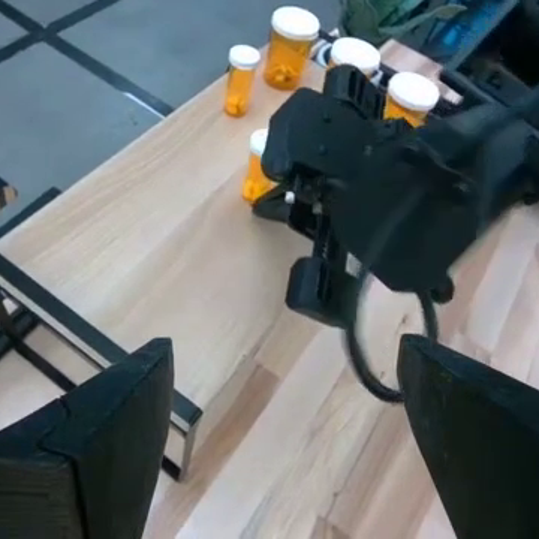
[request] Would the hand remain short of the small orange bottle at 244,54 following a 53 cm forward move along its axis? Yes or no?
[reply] no
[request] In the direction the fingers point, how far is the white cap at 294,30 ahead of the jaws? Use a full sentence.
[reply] The remaining forward travel before the fingers are even with the white cap at 294,30 is 40.4 cm.
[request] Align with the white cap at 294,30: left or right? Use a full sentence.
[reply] Horizontally, the white cap at 294,30 is offset from the gripper to the right.
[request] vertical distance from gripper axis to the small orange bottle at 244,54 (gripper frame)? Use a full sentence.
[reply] Aligning the fingers with the small orange bottle at 244,54, as seen in the wrist camera, takes a vertical move of 9.2 cm up.
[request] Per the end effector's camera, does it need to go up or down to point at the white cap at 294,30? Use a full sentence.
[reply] For the jaws to point directly at the white cap at 294,30, the camera frame direction is up.
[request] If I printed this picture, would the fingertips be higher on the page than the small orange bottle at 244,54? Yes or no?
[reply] No.
